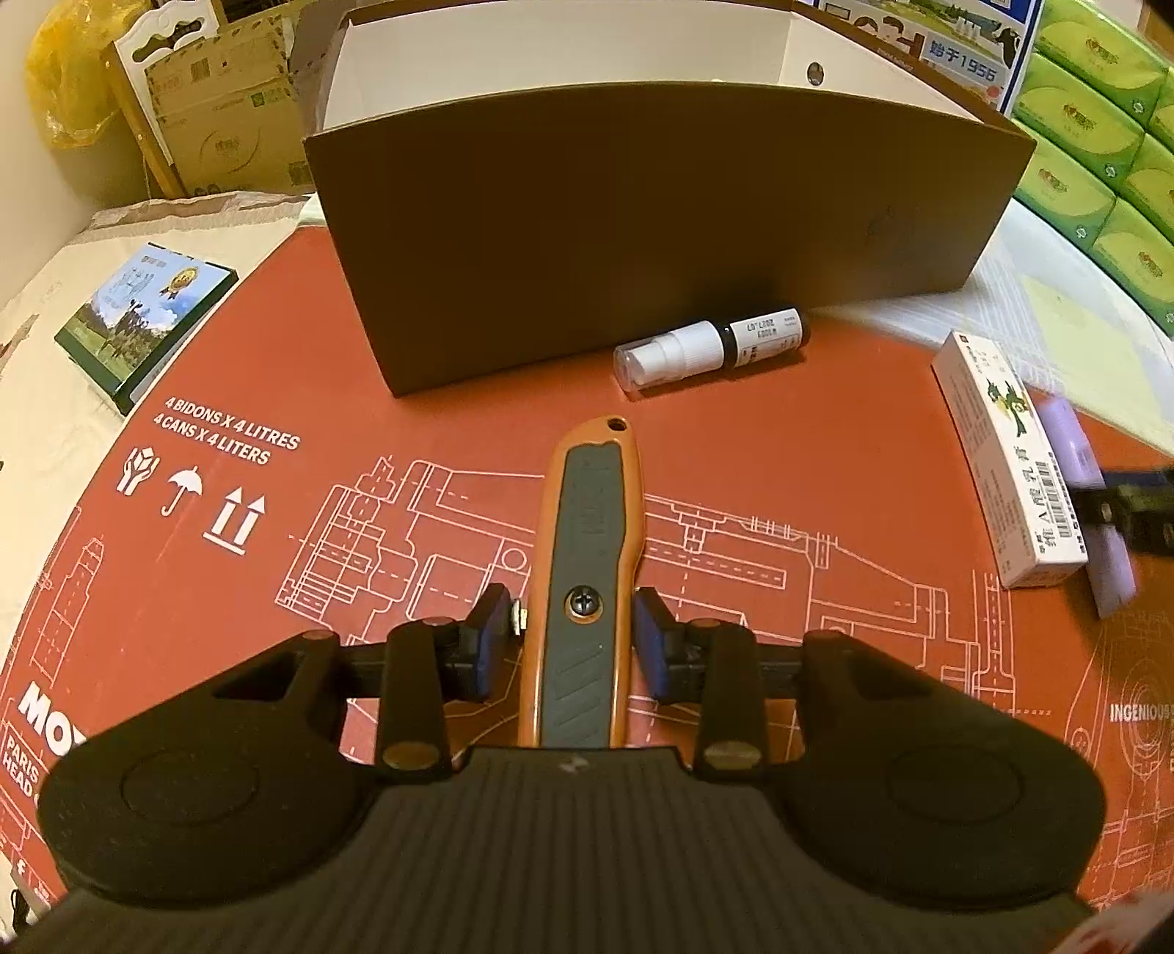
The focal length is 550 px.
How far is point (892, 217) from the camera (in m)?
0.202
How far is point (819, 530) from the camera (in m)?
0.187
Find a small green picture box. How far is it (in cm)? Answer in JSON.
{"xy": [136, 319], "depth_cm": 47.6}
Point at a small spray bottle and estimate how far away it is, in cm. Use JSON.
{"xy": [706, 346], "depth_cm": 21.2}
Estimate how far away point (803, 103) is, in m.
0.144
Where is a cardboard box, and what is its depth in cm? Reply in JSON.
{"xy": [560, 177], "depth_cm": 15.2}
